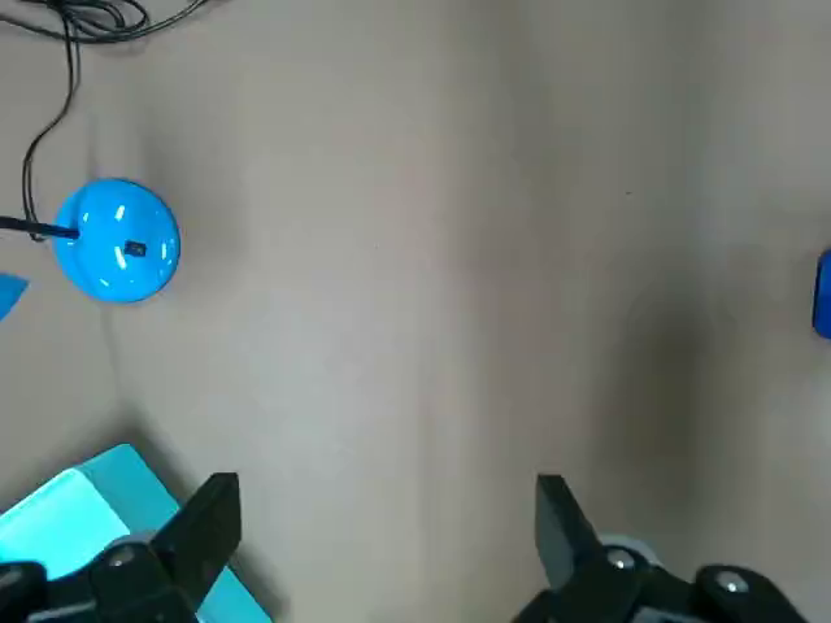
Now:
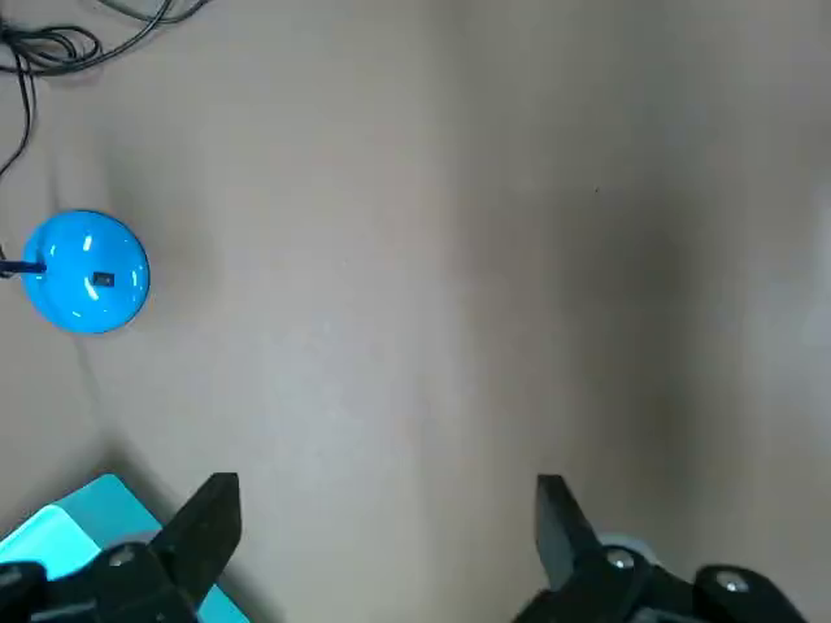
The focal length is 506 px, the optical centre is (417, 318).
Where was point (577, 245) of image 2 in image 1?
[604, 246]
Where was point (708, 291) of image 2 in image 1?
[730, 299]
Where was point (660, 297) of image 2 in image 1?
[682, 303]
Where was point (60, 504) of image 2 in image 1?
[79, 468]
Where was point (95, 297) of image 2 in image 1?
[123, 266]
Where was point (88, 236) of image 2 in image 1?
[122, 206]
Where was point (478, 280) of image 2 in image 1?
[505, 274]
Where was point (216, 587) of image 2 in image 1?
[224, 568]
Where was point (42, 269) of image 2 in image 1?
[75, 235]
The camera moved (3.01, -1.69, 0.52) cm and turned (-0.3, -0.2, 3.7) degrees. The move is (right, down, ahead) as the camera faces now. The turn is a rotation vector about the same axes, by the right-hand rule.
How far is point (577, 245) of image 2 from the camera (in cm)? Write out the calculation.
Same point in image 1: (604, 246)
Lens distortion: small
With the camera's turn undone = (604, 246) rotated by (0.3, 0.2, -3.7) degrees = (601, 231)
Parallax in x = 601 - 577 = 24 px
Pixels from centre = 601 - 417 = 184 px
Depth = (focal length * move right - pixels from centre * move ahead) / parallax = (506 * 3.01 - 184 * 0.52) / 24 = (1523.06 - 95.68) / 24 = 1427.38 / 24 = 59.5 cm
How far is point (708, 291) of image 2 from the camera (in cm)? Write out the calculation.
Same point in image 1: (730, 299)
Lens distortion: small
With the camera's turn undone = (730, 299) rotated by (0.3, 0.2, -3.7) degrees = (731, 276)
Parallax in x = 731 - 708 = 23 px
Pixels from centre = 731 - 417 = 314 px
Depth = (focal length * move right - pixels from centre * move ahead) / parallax = (506 * 3.01 - 314 * 0.52) / 23 = (1523.06 - 163.28) / 23 = 1359.78 / 23 = 59.1 cm
